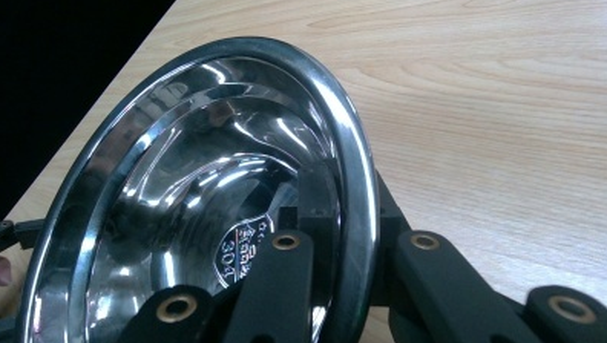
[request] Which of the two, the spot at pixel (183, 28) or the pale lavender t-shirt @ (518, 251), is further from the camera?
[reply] not in the image
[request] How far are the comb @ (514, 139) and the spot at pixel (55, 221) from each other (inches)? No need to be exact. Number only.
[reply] not in this picture
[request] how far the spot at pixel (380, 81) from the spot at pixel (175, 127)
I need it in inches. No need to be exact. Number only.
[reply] 5
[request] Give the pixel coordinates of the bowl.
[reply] (212, 199)
